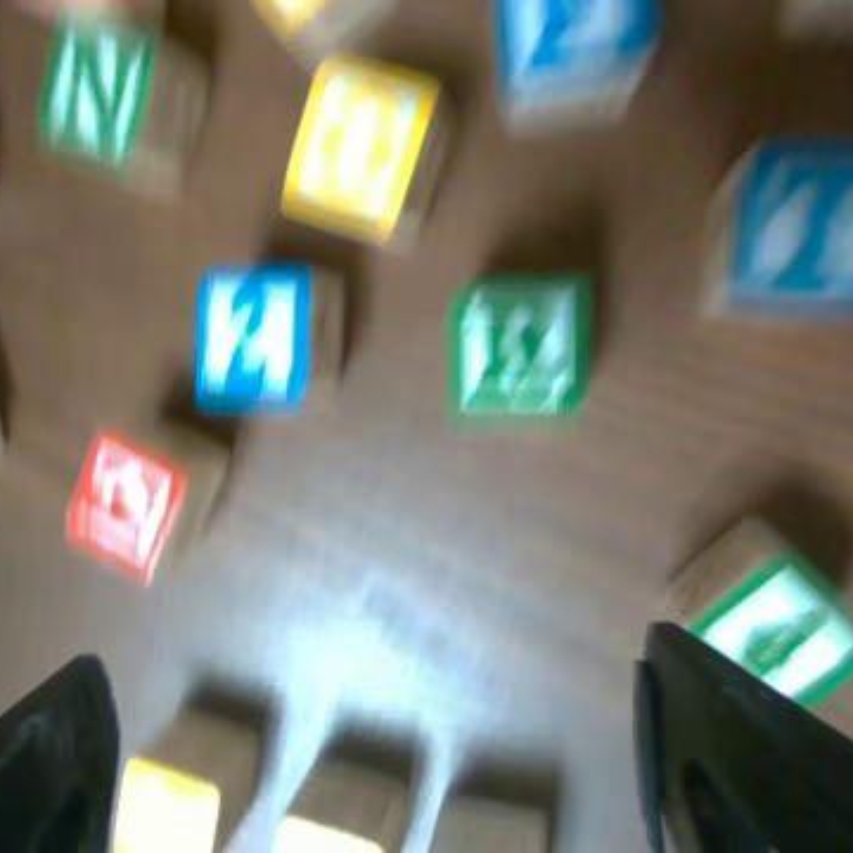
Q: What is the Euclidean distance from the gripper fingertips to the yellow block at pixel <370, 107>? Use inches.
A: 5.3
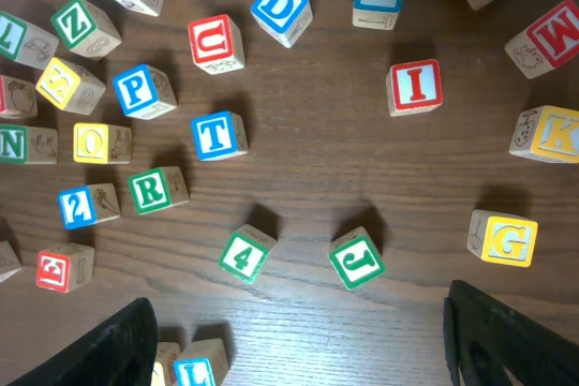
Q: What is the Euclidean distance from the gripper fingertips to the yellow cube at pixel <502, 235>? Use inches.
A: 7.3
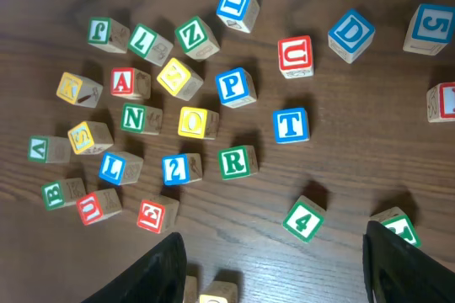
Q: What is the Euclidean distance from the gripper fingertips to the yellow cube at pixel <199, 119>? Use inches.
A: 8.1
